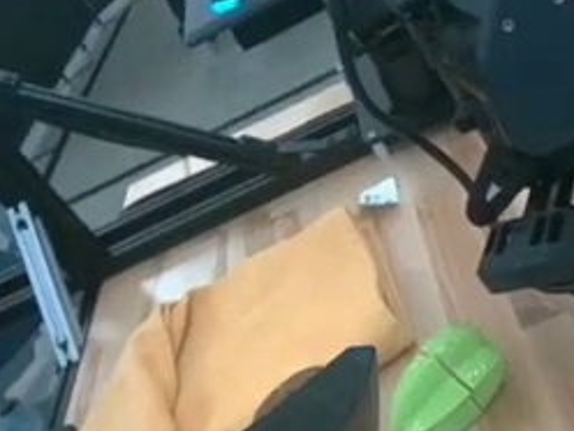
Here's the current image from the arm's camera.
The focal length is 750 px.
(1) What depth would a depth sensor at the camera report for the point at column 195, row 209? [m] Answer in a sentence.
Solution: From the lens, the point at column 195, row 209 is about 0.762 m away.
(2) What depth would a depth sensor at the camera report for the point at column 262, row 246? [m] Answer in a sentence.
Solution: From the lens, the point at column 262, row 246 is about 0.678 m away.
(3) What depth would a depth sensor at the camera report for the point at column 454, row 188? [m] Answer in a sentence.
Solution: From the lens, the point at column 454, row 188 is about 0.598 m away.
